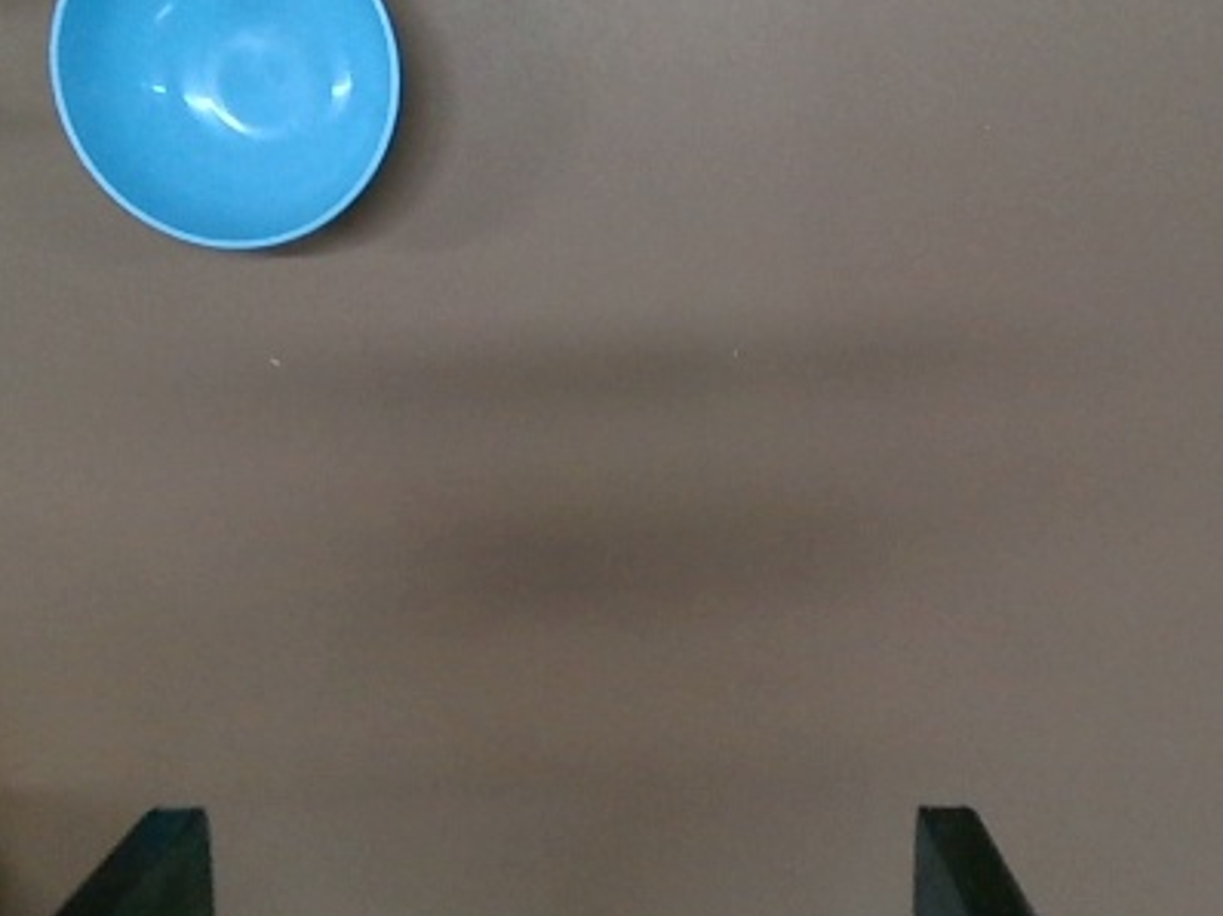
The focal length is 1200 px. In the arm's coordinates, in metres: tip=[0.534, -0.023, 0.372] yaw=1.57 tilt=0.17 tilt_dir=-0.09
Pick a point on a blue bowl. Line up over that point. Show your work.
Blue bowl: at (225, 63)
Spot straight below the gripper: (632, 305)
Gap right in the picture ≈ -0.167 m
Gap up in the picture ≈ 0.107 m
Picture right, in the arm's axes = (cos(yaw), sin(yaw)) = (cos(1.57), sin(1.57)) = (0.001, 1.000)
Picture up, in the arm's axes = (-sin(yaw), cos(yaw)) = (-1.000, 0.001)
Move = gap right × picture right + gap up × picture up = -0.167 × (0.001, 1.000) + 0.107 × (-1.000, 0.001) = (-0.107, -0.167) m
Target = tip + move = (0.534, -0.023) + (-0.107, -0.167) = (0.427, -0.190) m
Distance to move = √((-0.107)² + (-0.167)²) = 0.198 m
Lined up before moving (within 0.02 m)? 0.198 ≥ 0.02, so no
